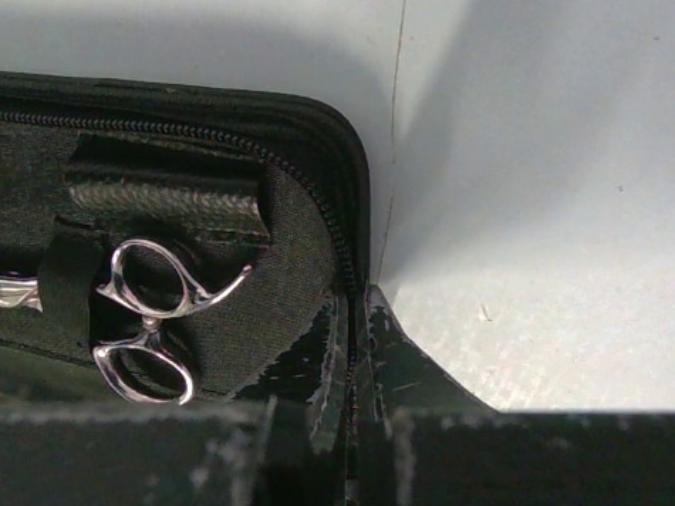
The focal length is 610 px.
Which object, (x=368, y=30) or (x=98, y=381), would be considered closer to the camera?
(x=368, y=30)

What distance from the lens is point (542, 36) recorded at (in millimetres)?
117

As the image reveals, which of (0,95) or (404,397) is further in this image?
(0,95)

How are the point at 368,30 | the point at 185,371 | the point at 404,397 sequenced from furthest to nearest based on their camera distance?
the point at 185,371 → the point at 368,30 → the point at 404,397

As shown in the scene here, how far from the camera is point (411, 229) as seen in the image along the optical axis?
14.5cm

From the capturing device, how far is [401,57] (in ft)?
0.42

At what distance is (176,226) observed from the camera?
0.16 m

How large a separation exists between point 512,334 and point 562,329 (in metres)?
0.01

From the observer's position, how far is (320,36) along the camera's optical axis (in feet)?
0.43

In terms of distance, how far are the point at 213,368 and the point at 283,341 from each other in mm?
25

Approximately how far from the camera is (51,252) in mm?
172

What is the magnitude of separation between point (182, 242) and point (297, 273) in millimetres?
32

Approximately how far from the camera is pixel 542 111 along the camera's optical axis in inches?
4.84

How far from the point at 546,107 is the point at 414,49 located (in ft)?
0.10

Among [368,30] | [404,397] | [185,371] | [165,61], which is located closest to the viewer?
[404,397]

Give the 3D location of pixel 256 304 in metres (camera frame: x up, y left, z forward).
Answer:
(-0.013, 0.021, 0.160)

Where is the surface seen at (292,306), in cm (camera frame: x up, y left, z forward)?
(-1.3, 1.1, 15.7)

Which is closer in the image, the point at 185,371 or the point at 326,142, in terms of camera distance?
the point at 326,142

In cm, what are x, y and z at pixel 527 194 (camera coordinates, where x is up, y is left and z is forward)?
(1.3, -4.1, 13.1)

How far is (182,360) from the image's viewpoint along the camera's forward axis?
0.17 m

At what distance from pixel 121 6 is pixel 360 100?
0.06m

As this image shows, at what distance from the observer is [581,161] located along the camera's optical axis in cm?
12.4

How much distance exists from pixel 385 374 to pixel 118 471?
59 millimetres
